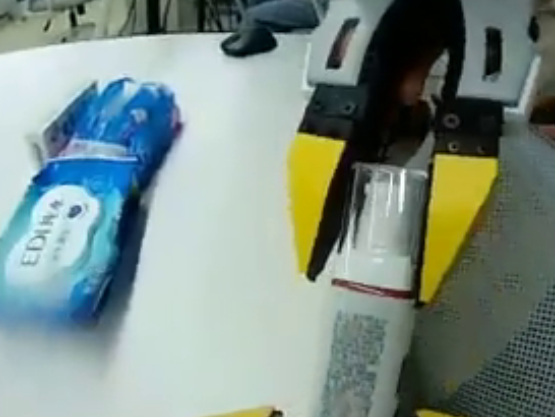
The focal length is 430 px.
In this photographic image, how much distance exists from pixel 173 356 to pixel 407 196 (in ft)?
0.703

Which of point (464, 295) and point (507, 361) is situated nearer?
point (507, 361)

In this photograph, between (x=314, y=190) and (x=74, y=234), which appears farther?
(x=74, y=234)

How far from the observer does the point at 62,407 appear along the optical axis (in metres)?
0.245

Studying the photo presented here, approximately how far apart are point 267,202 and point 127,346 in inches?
7.15

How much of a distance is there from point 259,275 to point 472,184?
23.6 centimetres

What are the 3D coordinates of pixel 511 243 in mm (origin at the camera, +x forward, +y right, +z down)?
(249, 151, 23)

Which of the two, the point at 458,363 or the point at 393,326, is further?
the point at 458,363

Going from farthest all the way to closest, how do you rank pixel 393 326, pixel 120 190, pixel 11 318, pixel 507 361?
pixel 120 190 > pixel 11 318 > pixel 507 361 > pixel 393 326

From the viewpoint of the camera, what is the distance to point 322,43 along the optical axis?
158mm

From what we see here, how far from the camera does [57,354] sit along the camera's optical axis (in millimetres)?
274

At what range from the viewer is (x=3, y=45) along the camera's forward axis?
104.30 inches

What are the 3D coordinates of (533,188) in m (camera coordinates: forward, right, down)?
(0.239, 0.163, -0.014)

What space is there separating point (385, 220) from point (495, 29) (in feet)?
0.266

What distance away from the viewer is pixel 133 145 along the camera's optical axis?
1.317ft

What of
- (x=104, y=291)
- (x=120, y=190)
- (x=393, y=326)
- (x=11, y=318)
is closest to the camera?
(x=393, y=326)

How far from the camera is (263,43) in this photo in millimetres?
662

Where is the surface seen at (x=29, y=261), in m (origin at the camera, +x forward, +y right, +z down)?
(0.291, -0.194, 0.039)

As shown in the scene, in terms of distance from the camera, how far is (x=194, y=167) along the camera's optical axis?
434 millimetres

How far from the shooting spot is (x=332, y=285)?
0.463 ft

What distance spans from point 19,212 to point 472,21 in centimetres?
36.3

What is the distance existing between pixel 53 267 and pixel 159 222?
112 mm

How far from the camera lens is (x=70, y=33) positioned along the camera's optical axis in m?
2.493
